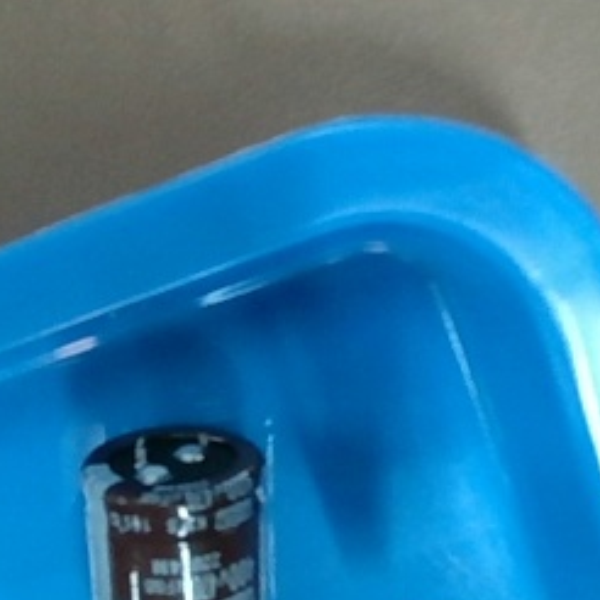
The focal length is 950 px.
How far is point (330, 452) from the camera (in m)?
0.170
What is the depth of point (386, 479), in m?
0.171
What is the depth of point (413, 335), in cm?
16.2
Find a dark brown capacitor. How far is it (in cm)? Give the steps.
Pixel: (176, 586)
Endpoints: (92, 589), (263, 583)
Size in pixels = sqrt((263 - 92)^2 + (589 - 583)^2) = 171 px
Real size ≈ 2.8 cm
Distance from the camera = focal length * real size / size in pixels = 950 * 2.8 / 171 = 15.6 cm
